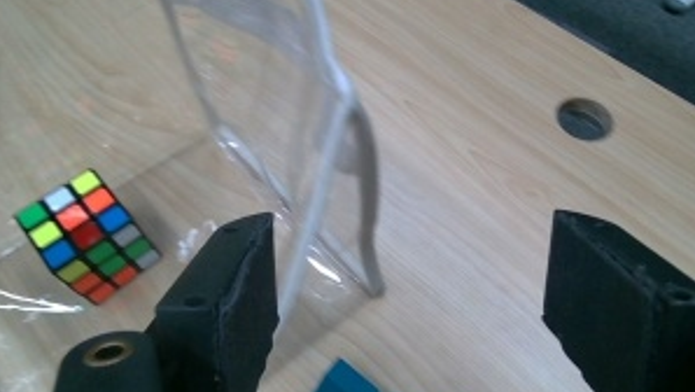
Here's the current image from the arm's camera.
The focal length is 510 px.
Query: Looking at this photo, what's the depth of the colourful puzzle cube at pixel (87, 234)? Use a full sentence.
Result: The distance between the lens and the colourful puzzle cube at pixel (87, 234) is 31.7 cm.
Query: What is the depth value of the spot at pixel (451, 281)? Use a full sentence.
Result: The spot at pixel (451, 281) is at a depth of 35.5 cm.
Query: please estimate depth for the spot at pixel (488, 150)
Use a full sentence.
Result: The spot at pixel (488, 150) appears at a camera distance of 41.6 cm.
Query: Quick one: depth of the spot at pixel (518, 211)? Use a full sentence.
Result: The camera sees the spot at pixel (518, 211) at a depth of 38.5 cm.
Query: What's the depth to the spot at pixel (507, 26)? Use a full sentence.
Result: By my estimate, the spot at pixel (507, 26) is 49.6 cm from the camera.
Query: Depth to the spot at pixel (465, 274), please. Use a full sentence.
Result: From the lens, the spot at pixel (465, 274) is about 35.8 cm away.
